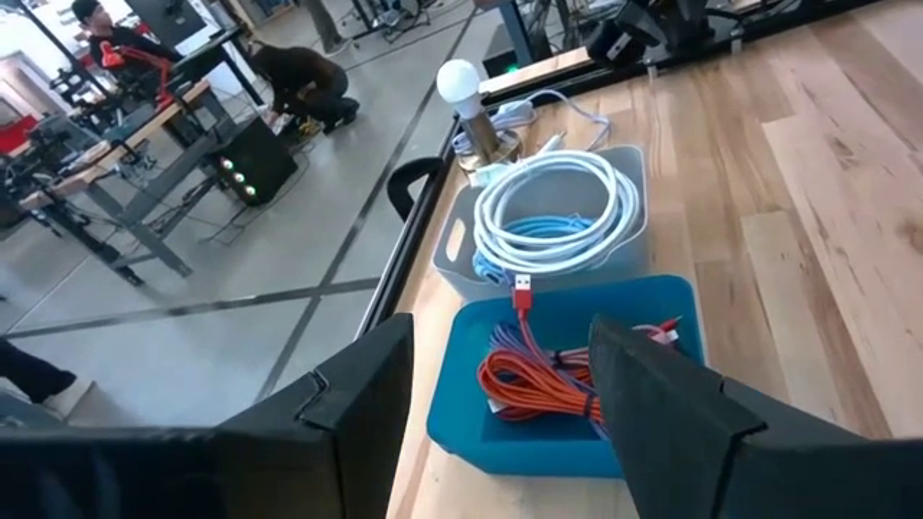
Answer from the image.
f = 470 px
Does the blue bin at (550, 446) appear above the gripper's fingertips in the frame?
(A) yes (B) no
(B) no

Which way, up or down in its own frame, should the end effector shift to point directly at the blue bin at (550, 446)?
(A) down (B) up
(A) down

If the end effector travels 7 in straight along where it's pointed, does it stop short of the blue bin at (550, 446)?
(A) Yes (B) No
(B) No

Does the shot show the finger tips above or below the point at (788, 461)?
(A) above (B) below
(A) above

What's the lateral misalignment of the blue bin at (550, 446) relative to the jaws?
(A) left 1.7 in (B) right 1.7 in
(B) right 1.7 in

